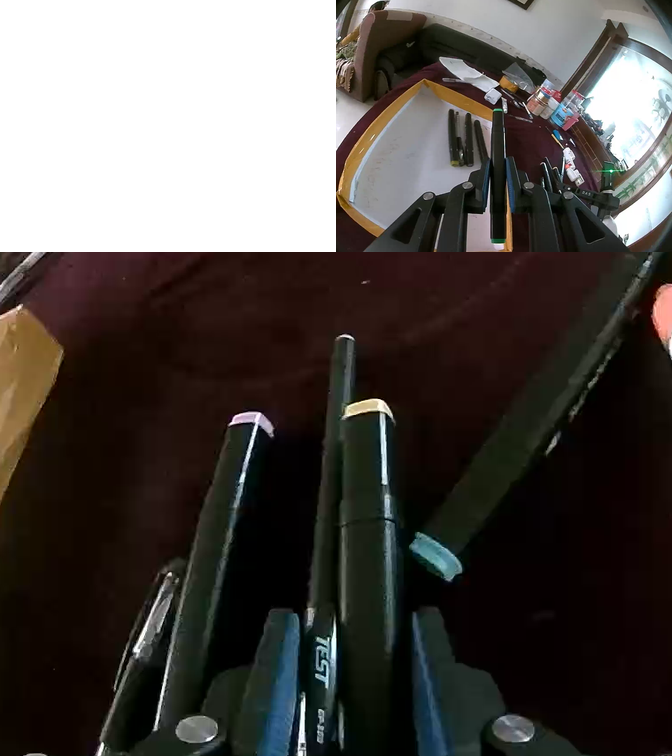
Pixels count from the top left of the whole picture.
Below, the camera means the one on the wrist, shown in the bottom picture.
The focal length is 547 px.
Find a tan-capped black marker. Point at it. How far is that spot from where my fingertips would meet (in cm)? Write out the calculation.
Where the fingertips would meet: at (349, 640), depth ≈ 12.9 cm
Tan-capped black marker: at (369, 583), depth ≈ 11.8 cm
Forward = object depth - fingertip depth = 11.8 - 12.9 = -1.1 cm
Right of the fingertips ≈ 0.4 cm
Down from the fingertips ≈ -1.6 cm
Total distance = √(forward² + right² + down²) = √((-1.1)² + 0.4² + (-1.6)²) = 2.0 cm
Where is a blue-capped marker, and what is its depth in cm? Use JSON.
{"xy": [555, 387], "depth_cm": 13.5}
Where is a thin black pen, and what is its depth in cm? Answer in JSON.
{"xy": [338, 422], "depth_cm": 15.3}
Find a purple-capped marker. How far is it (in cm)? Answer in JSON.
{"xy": [223, 538], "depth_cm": 14.4}
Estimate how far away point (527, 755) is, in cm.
7.0
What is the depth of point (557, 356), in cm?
14.0
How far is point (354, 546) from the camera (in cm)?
12.4
